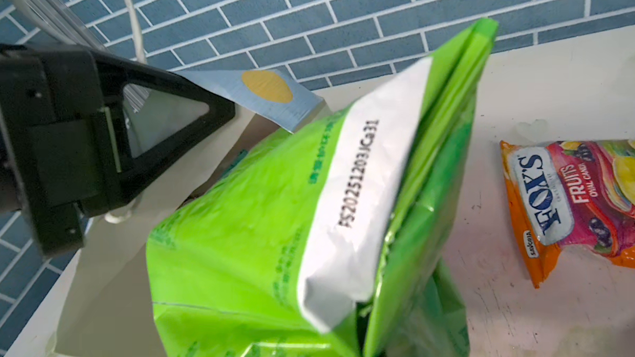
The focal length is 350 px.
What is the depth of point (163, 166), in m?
0.18
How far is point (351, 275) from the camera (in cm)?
7.4
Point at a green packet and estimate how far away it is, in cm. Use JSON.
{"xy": [296, 259], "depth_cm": 7.7}
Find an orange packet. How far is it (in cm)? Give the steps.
Position in the image: (597, 195)
Endpoints: (609, 141), (618, 264)
Apparent size = √((618 - 609)² + (264 - 141)²) = 123 px
Real size ≈ 10.4 cm
Depth = focal length · real size / apparent size = 350 · 10.4 / 123 = 29.6 cm
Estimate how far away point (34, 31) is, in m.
0.63
